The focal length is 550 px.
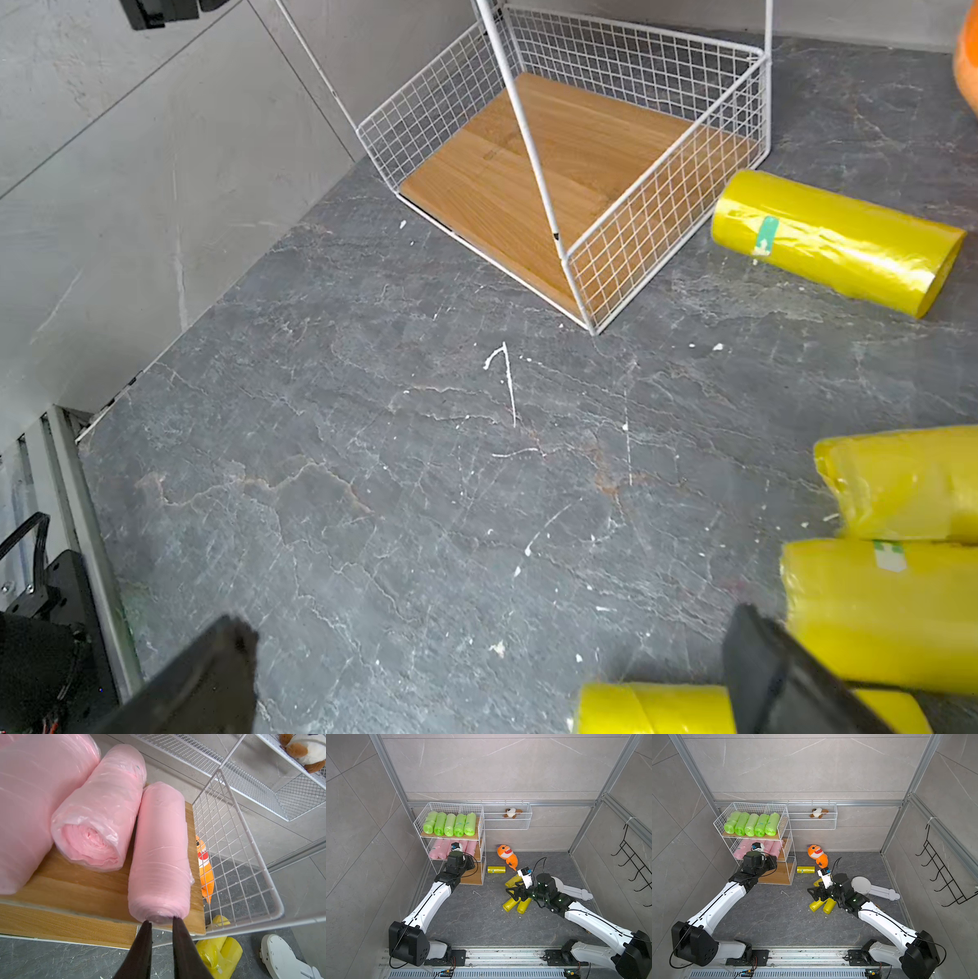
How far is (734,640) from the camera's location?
9.6 centimetres

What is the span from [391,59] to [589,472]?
1.954ft

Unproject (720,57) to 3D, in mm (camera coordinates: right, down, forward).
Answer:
(218, -271, 493)

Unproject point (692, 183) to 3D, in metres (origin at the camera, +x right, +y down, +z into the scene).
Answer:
(0.157, -0.133, 0.413)

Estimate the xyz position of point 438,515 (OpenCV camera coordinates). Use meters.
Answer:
(-0.032, 0.090, 0.375)

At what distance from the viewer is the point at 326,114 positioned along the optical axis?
68.2 centimetres

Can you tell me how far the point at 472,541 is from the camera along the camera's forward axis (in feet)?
1.168

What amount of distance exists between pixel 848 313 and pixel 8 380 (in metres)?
0.769

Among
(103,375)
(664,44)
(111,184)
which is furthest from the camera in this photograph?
(103,375)

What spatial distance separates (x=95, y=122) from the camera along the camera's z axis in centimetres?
54.1

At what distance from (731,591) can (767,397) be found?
10.7 cm

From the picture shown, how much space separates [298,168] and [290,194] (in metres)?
0.032

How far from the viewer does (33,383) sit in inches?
23.96

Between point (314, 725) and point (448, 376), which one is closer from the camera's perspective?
point (314, 725)

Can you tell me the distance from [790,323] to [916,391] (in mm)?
75

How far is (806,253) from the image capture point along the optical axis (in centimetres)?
32.4

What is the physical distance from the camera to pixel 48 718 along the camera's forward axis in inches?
15.59

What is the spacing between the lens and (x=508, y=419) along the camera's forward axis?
390mm

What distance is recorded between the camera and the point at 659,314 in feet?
1.257

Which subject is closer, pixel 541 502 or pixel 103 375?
pixel 541 502

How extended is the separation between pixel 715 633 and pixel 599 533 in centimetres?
7.5

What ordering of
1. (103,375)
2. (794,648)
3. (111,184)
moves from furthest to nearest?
(103,375) → (111,184) → (794,648)

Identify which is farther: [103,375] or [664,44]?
[103,375]
